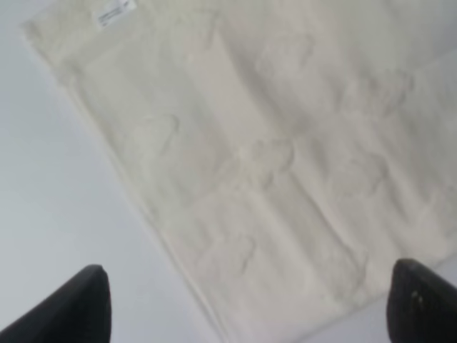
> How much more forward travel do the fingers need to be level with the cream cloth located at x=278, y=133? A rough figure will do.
approx. 15 centimetres
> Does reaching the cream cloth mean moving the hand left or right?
right
